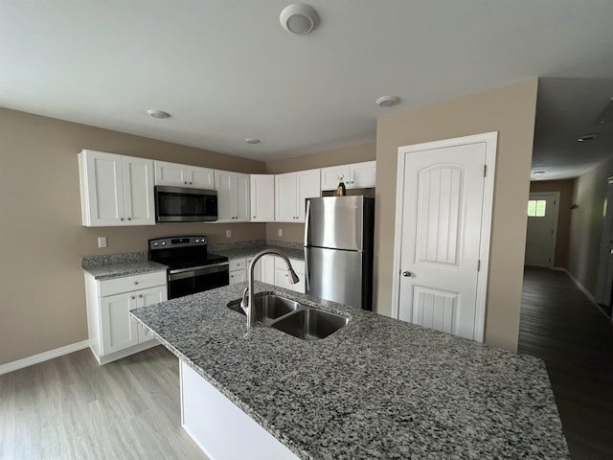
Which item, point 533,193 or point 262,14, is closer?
point 262,14

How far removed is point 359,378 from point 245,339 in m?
0.55

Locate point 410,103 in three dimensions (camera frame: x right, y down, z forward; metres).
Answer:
(0.92, -1.13, 2.21)

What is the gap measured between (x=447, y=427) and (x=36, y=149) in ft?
12.5

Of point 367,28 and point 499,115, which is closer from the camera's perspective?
point 367,28

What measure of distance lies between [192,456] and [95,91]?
277 centimetres

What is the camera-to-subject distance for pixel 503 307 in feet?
6.44

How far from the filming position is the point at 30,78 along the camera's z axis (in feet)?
5.95

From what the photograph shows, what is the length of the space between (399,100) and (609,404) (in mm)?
2986

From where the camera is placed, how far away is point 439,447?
64 cm

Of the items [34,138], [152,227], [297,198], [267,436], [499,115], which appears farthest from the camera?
[297,198]

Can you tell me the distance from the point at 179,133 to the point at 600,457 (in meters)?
4.57

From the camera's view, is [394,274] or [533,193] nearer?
[394,274]

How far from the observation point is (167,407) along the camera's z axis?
77.9 inches

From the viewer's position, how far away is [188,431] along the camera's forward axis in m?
1.73

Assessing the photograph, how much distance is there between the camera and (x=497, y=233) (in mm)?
1960

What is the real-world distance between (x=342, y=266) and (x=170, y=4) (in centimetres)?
237

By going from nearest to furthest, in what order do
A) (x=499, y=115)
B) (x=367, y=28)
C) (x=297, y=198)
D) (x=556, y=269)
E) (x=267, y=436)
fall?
(x=267, y=436)
(x=367, y=28)
(x=499, y=115)
(x=297, y=198)
(x=556, y=269)

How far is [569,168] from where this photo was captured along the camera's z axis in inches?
202

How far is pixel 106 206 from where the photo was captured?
267 centimetres

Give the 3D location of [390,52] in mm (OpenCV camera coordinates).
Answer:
(516, -1093, 1533)

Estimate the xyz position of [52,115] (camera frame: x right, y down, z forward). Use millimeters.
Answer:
(-2557, -1151, 2506)

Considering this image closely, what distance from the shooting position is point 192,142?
3477 millimetres
